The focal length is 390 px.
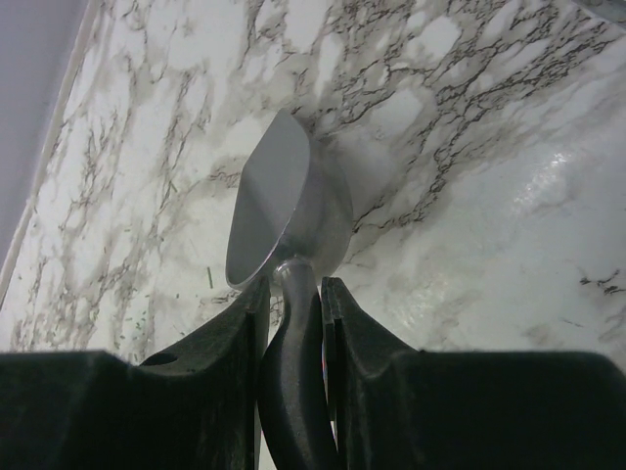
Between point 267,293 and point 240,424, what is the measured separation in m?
0.05

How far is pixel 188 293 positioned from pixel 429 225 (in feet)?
0.75

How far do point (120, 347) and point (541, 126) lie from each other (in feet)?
1.43

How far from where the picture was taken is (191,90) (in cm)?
33.2

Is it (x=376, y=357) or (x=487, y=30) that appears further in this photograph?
(x=487, y=30)

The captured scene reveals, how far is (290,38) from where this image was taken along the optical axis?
268 mm

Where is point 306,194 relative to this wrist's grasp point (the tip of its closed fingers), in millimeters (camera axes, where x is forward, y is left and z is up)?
(12, -3, 36)

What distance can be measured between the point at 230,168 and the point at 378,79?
0.14 meters

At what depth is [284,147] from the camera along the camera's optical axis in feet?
0.75

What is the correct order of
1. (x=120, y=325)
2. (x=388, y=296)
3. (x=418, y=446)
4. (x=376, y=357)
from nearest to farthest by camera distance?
(x=418, y=446), (x=376, y=357), (x=388, y=296), (x=120, y=325)

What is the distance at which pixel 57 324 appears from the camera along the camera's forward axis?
1.686 ft

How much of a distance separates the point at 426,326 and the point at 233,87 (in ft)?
0.75

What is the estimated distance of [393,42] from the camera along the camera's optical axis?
22.5 cm

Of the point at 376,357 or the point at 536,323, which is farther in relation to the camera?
the point at 536,323

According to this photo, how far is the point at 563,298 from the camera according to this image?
18.1 centimetres

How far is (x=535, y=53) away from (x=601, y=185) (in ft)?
0.23

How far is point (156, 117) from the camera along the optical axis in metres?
0.36

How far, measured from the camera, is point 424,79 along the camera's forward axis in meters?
0.22

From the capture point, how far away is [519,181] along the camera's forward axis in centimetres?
19.0

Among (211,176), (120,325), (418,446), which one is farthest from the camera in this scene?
(120,325)

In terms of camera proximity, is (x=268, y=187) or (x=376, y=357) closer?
(x=376, y=357)

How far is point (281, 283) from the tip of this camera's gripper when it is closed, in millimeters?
6

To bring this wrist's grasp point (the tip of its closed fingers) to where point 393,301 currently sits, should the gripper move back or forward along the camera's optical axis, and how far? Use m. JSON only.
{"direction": "forward", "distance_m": 0.083}

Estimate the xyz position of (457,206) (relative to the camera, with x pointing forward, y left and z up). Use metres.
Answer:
(0.208, -0.077, 0.017)

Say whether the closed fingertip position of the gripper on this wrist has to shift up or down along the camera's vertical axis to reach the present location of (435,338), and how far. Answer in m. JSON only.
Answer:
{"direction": "down", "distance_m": 0.039}

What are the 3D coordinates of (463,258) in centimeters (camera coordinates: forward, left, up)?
(20.8, -8.0, -1.2)

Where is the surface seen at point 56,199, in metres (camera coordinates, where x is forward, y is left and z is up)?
(0.499, 0.339, 0.049)
